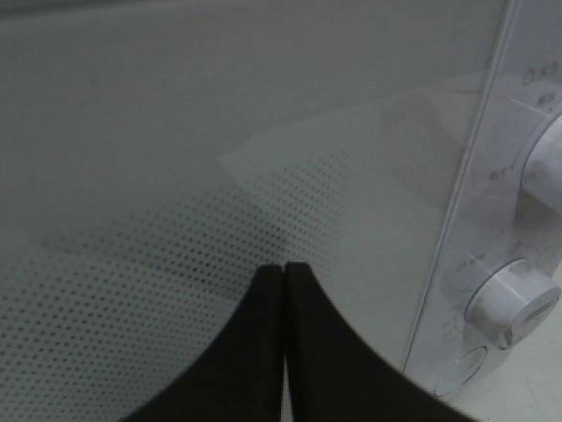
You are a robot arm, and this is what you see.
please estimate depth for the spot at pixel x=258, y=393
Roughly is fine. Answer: 3 inches
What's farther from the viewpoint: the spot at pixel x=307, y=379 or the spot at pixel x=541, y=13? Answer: the spot at pixel x=541, y=13
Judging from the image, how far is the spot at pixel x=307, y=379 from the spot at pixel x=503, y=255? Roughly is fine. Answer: 8 inches
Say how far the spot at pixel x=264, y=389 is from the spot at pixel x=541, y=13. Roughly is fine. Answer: 6 inches
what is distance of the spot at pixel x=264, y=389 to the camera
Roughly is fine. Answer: 3 inches
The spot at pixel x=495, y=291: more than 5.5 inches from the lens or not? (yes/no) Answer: yes
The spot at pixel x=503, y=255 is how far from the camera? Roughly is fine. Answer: 9 inches
